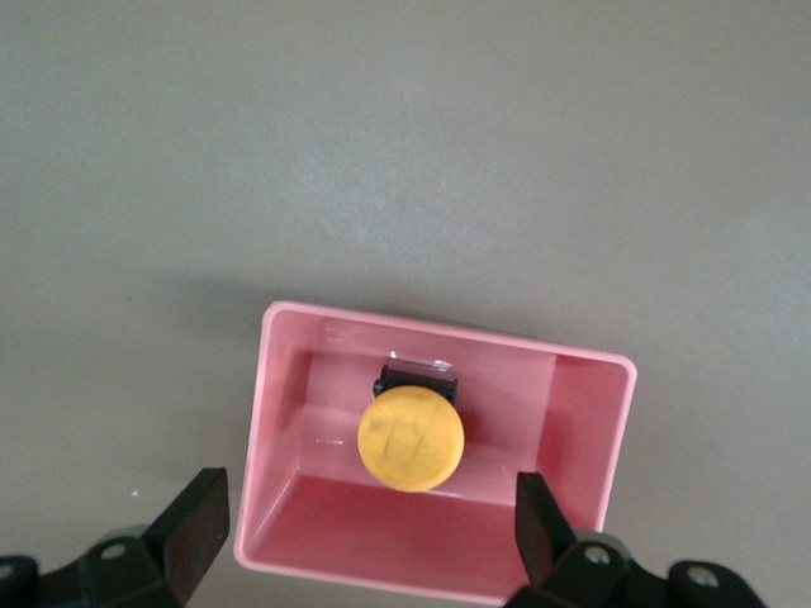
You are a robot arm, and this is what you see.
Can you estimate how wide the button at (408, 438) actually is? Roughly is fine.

0.04 m

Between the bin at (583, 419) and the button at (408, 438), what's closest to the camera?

the button

